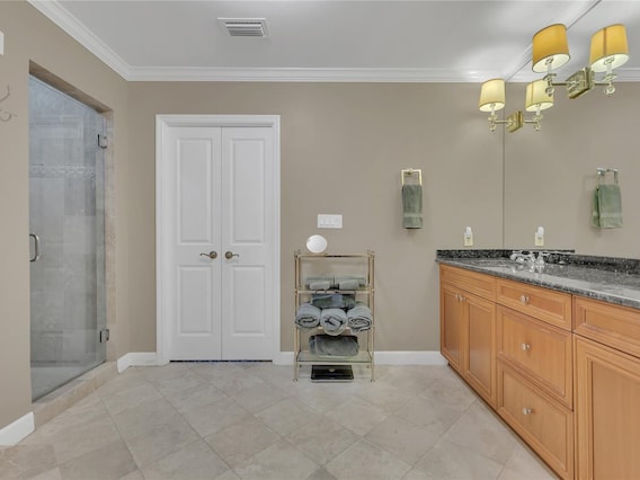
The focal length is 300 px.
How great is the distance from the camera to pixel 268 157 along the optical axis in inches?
105

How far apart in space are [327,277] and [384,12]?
186 cm

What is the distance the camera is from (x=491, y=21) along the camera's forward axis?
1983 millimetres

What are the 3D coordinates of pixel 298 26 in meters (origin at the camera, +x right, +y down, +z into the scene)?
(-0.14, -1.44, 2.05)

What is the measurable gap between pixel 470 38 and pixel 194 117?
224 cm

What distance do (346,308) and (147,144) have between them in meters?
2.20

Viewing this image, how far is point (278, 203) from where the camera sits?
2.63 meters

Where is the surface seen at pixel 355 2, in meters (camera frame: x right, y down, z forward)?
(0.22, -1.45, 1.86)

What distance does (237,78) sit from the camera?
261cm

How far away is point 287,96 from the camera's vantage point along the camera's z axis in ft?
8.61

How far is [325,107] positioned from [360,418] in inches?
93.4

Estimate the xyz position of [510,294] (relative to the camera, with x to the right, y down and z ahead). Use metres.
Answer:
(1.05, 0.30, 1.65)

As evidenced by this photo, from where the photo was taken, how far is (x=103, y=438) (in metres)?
1.68

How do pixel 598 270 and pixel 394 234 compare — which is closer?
pixel 598 270

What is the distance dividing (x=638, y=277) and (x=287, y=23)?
8.08 ft

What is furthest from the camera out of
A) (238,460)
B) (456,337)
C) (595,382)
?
(456,337)

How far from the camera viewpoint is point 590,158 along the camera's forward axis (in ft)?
5.87

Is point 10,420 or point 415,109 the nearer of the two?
point 10,420

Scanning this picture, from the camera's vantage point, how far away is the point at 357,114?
8.62ft

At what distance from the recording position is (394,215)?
8.61ft

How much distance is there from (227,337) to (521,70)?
10.9 ft

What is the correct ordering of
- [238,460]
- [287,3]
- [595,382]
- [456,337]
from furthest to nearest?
1. [456,337]
2. [287,3]
3. [238,460]
4. [595,382]

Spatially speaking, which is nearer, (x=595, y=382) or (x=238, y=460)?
(x=595, y=382)
